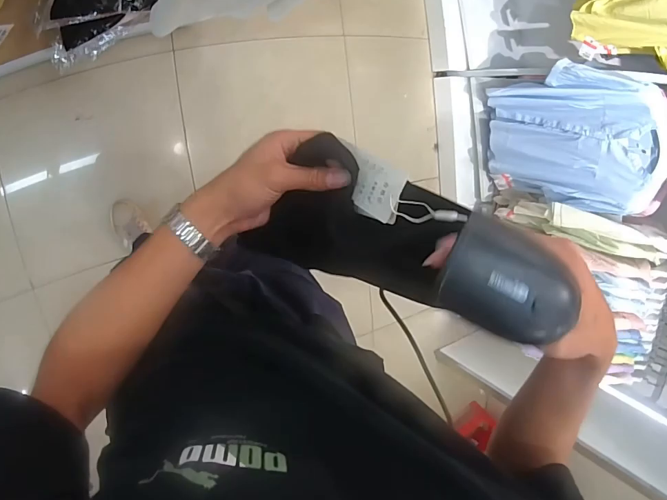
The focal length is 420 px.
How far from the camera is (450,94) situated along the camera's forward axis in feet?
4.72

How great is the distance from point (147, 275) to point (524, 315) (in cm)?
29.8

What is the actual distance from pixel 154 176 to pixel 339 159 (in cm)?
91.8

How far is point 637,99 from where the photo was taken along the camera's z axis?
89.0cm

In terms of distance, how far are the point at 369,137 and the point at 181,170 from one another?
636mm

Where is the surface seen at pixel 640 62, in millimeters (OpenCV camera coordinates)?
(933, -625, 966)

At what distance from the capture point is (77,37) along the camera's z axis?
2.728 feet

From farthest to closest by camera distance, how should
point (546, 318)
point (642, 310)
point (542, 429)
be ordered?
1. point (642, 310)
2. point (542, 429)
3. point (546, 318)

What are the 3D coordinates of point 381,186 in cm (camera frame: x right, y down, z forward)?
(3.8, -5.1, 33.6)

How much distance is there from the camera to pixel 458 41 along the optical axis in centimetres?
137.5

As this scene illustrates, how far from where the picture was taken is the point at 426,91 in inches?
58.55

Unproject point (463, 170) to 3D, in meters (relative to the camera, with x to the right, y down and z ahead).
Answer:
(0.488, -0.309, 1.538)

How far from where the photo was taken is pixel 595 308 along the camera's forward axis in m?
0.26

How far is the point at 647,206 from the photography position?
998mm

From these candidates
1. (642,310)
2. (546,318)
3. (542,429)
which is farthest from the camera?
(642,310)

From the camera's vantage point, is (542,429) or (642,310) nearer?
(542,429)

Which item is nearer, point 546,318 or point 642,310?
point 546,318

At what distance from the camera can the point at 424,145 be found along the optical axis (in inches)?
60.55

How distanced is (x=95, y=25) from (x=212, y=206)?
34.49 inches

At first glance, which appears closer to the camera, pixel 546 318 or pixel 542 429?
pixel 546 318

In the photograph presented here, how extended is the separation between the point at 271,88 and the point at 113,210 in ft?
1.93

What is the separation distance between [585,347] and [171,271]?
0.34m

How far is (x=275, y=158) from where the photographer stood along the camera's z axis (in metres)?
0.35
